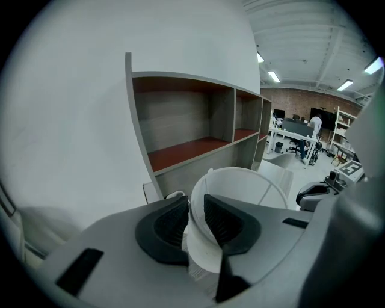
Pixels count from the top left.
(1) Let me know the depth of the shade @ <240, 186>. Measure in cm. Answer in JSON.
Solution: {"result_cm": 13.4}
(2) Identify whichever of point <171, 153> and point <223, 118> lies farther from the camera. Answer in JSON.
Solution: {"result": "point <223, 118>"}
(3) depth from camera for point <148, 195>
Measure in cm. Answer in JSON.
Solution: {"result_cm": 27.7}
(4) depth from camera for point <141, 143>
Measure in cm. Answer in JSON.
Solution: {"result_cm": 17.2}
